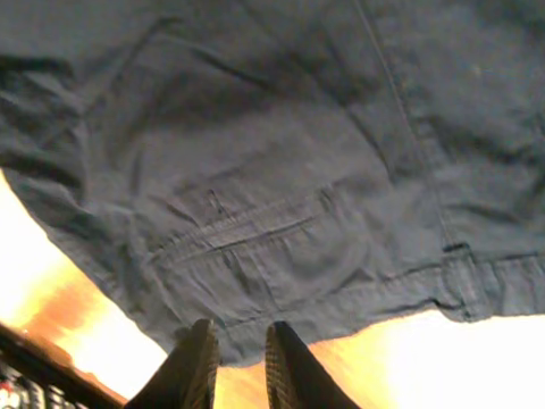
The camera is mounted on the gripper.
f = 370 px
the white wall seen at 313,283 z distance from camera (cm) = Not in view.
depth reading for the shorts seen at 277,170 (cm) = 23.3
